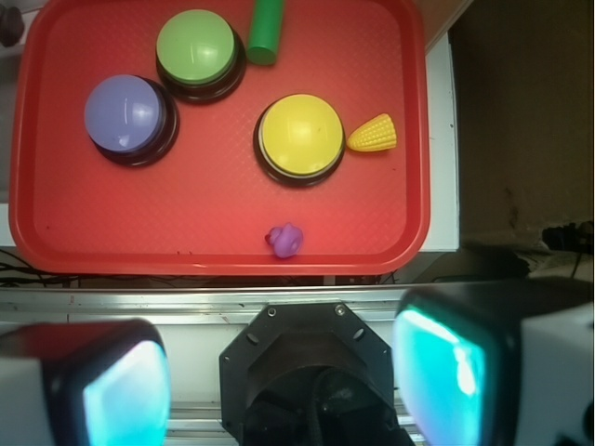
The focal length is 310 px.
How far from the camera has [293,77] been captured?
311 mm

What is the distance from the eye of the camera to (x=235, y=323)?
30.2 cm

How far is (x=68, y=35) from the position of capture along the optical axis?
0.304 metres

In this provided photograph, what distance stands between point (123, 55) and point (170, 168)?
13.4cm

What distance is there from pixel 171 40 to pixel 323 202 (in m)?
0.208

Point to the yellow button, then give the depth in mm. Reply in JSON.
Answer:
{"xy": [299, 138], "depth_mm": 277}

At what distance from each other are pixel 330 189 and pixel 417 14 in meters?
0.201

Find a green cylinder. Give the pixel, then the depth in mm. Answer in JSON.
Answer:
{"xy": [265, 32], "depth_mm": 289}

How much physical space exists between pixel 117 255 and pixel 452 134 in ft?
1.205

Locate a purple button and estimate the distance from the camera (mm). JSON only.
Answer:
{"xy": [125, 113], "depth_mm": 269}

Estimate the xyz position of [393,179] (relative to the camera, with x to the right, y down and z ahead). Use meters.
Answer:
(0.113, -0.048, 0.309)

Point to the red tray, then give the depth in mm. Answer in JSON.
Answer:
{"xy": [215, 224], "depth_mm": 303}

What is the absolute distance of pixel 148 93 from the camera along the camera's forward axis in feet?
0.886

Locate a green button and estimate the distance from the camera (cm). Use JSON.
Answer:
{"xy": [196, 48], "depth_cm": 27.5}

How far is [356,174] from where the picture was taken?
0.308 meters

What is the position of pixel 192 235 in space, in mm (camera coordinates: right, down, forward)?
(-88, 8, 302)

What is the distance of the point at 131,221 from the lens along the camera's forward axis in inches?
11.83

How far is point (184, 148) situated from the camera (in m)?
0.304

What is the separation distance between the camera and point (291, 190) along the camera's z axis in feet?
1.006
